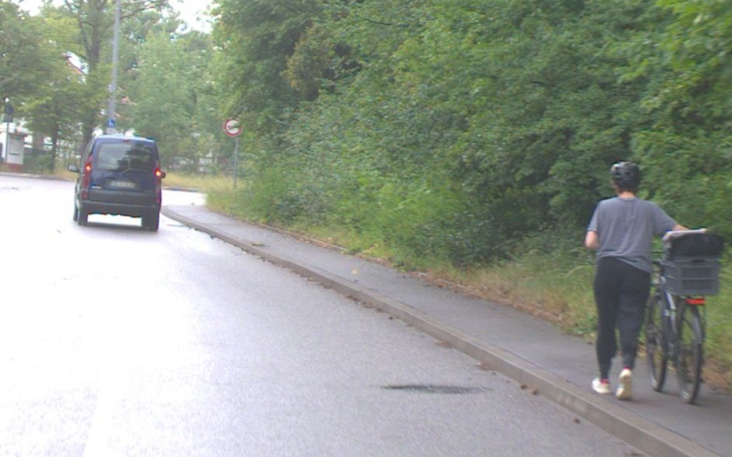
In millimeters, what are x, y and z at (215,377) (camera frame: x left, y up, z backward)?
(1127, -1116, -20096)

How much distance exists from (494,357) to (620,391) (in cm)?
405

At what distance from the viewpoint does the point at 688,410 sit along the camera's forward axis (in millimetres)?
16796

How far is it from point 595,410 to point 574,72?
1098cm

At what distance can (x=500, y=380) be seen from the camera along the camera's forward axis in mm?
20366

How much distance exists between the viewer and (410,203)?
42459mm

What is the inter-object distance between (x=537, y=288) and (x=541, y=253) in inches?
91.8

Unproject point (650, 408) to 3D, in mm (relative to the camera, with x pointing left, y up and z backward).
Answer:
(-1829, -1149, -17164)

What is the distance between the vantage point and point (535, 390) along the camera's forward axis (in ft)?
63.1

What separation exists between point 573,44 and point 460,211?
1088 cm

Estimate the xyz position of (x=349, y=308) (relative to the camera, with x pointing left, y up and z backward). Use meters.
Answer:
(0.18, -0.84, -28.50)

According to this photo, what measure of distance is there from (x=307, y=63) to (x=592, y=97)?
1328 inches

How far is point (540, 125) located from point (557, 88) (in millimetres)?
453

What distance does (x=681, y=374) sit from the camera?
60.8 ft

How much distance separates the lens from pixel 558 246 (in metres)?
33.1

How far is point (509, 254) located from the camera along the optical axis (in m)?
35.8

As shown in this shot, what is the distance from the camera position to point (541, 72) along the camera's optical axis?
2794cm

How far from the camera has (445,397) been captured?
19040mm
